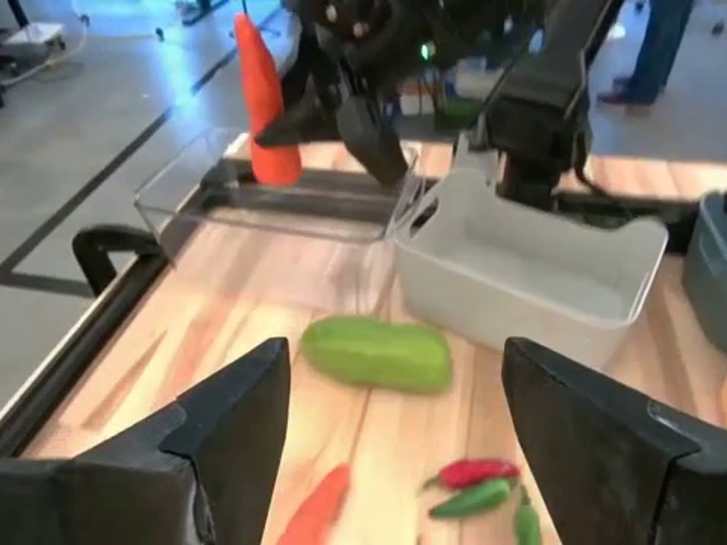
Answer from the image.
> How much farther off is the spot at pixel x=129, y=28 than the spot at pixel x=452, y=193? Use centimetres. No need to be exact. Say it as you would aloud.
Three hundred twenty-four centimetres
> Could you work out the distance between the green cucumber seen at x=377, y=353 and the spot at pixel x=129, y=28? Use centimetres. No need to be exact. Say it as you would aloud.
Four hundred twenty-eight centimetres
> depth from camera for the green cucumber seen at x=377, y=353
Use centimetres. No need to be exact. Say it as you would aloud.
Thirty-seven centimetres
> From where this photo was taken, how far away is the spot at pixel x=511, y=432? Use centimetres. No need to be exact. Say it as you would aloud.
Thirty-six centimetres
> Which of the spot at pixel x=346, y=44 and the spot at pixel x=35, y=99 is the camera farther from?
The spot at pixel x=35, y=99
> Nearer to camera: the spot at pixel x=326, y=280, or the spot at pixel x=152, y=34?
The spot at pixel x=326, y=280
